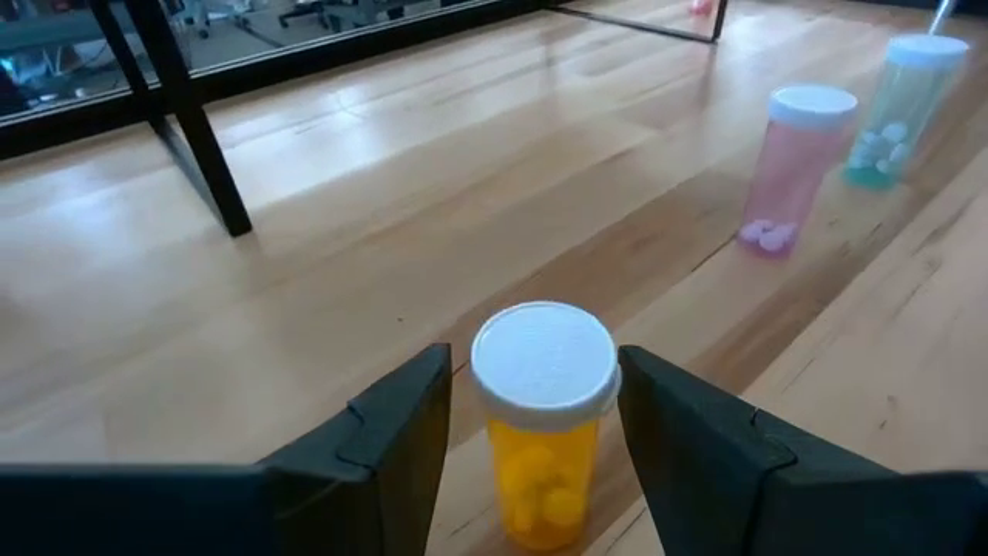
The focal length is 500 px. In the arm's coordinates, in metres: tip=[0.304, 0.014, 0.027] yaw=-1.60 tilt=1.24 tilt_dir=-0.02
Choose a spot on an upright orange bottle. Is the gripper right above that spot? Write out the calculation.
Upright orange bottle: at (541, 425)
Spot straight below the gripper: (543, 369)
Offset right in the picture: about -0.002 m
Offset up in the picture: about -0.024 m
Picture right, in the arm's axes = (cos(yaw), sin(yaw)) = (cos(-1.60), sin(-1.60)) = (-0.029, -1.000)
Picture up, in the arm's axes = (-sin(yaw), cos(yaw)) = (1.000, -0.029)
Move = offset right * picture right + offset up * picture up = -0.002 * (-0.029, -1.000) + (-0.024) * (1.000, -0.029) = (-0.024, 0.003) m
Target = tip + move = (0.304, 0.014) + (-0.024, 0.003) = (0.280, 0.017) m
Distance to move = sqrt((-0.024)^2 + 0.003^2) = 0.024 m
Lined up (within 0.02 m)? 0.024 >= 0.02, so no
